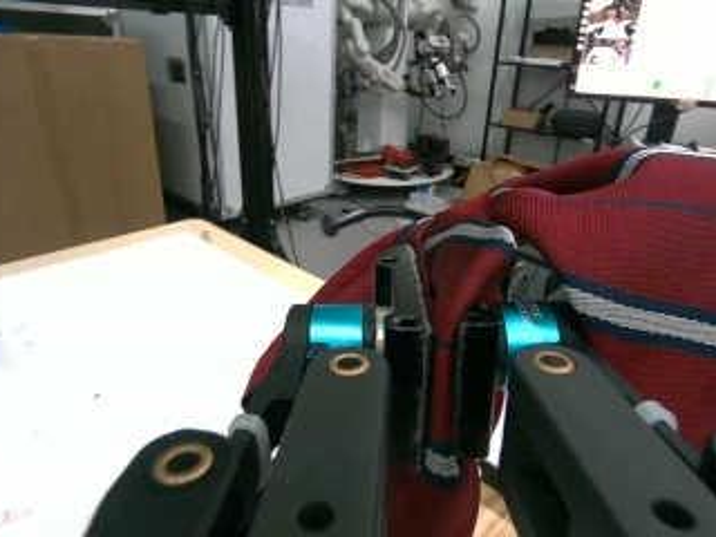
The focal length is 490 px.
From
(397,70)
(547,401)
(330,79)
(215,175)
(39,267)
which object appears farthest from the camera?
(397,70)

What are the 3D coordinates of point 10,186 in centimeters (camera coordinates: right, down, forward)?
(-122.4, -28.7, 172.6)

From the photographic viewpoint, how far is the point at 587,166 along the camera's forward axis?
0.109m

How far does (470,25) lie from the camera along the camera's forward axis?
10.162ft

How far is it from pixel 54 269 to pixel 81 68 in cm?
144.9

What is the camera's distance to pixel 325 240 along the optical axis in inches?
94.62

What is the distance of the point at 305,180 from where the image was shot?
8.529 feet

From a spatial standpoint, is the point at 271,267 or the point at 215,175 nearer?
the point at 271,267

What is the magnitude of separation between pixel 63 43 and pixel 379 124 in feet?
5.972

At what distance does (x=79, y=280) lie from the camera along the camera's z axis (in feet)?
2.014

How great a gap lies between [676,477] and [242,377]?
17.11 inches

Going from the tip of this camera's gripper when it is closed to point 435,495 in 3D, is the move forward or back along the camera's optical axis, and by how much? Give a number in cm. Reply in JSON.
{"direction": "back", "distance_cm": 1.9}

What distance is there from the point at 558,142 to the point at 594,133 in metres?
0.279

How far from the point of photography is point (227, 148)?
5.792 feet

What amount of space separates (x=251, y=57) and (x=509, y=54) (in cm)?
217.1

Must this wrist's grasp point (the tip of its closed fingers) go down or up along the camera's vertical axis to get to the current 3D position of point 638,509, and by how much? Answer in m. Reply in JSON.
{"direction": "down", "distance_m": 0.017}

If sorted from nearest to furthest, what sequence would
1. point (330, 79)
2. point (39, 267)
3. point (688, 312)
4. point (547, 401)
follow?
point (547, 401), point (688, 312), point (39, 267), point (330, 79)

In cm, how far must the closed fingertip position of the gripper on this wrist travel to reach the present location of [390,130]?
315.4

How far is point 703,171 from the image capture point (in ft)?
0.296

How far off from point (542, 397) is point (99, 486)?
1.218 ft

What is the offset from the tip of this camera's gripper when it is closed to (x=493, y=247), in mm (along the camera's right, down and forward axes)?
(14, -10, -22)

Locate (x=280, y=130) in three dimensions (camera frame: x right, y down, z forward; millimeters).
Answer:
(-375, -671, 2381)

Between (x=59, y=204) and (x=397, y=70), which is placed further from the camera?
(x=397, y=70)

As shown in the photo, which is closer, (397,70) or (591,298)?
(591,298)

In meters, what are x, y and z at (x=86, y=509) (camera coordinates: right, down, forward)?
(-0.180, 0.160, 0.324)

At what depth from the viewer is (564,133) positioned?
2.741 metres

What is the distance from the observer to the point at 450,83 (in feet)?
10.060
